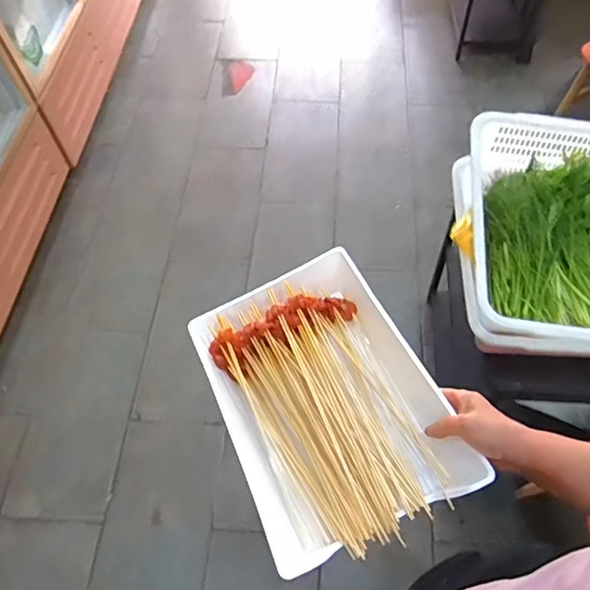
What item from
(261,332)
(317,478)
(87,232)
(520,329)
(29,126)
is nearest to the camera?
(317,478)

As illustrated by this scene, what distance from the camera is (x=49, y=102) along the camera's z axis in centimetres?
171.5

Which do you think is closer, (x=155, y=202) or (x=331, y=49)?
(x=155, y=202)

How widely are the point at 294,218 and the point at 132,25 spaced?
3.615 feet

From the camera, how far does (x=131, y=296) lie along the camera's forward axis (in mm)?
1725

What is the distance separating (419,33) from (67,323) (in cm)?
178.4

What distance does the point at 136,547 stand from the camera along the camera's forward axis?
4.284 feet

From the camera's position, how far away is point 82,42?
74.12 inches

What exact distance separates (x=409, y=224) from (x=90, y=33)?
4.337 feet

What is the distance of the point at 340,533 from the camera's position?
56.5 centimetres

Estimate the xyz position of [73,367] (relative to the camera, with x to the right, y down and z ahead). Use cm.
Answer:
(-66.9, 22.3, 158.0)

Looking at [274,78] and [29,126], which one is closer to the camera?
[29,126]

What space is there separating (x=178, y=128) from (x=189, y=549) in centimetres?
151.4

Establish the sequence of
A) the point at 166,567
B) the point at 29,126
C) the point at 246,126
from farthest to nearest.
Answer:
the point at 246,126 > the point at 29,126 > the point at 166,567

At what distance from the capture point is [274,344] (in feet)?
2.278

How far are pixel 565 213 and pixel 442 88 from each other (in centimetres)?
127.3

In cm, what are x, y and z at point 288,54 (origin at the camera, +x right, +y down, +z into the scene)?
(-2.4, -99.2, 219.2)

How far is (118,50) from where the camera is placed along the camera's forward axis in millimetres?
2110

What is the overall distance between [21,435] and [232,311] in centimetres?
108.2

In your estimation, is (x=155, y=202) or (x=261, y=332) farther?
(x=155, y=202)

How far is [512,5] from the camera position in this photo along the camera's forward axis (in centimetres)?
189.4

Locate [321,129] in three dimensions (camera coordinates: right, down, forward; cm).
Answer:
(10.4, -63.3, 202.3)

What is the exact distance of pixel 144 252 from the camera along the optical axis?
182.2cm
